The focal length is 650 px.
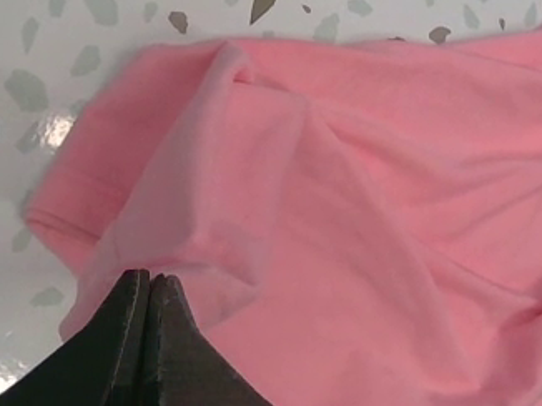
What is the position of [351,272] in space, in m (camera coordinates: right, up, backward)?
(0.039, -0.034, -0.330)

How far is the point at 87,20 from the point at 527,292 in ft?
0.92

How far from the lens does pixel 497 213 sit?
37.4 cm

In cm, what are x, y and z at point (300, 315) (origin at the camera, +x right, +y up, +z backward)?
(1.3, -5.4, -32.0)

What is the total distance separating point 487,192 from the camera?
0.37 meters

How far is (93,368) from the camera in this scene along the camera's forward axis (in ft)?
0.28

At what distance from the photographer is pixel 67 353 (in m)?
0.09

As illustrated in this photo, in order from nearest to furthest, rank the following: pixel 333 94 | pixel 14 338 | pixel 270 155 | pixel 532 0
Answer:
pixel 14 338, pixel 270 155, pixel 333 94, pixel 532 0

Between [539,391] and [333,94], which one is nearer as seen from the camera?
[333,94]

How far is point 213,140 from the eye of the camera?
28.3cm

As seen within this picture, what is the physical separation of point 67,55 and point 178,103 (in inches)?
2.10

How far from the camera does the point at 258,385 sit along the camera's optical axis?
0.31 meters

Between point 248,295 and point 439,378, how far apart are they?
122 mm

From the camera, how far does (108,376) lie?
0.277ft

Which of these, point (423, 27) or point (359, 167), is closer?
point (359, 167)

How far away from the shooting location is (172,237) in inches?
10.75

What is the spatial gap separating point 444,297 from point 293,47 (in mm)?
154

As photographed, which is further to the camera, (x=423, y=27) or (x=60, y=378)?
(x=423, y=27)

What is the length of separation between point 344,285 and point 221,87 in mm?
117

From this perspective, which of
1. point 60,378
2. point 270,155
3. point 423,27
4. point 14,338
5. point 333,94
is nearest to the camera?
point 60,378

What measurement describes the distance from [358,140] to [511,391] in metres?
0.16

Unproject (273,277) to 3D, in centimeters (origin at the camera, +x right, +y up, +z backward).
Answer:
(0.0, -3.5, -31.3)

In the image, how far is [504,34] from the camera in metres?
0.38
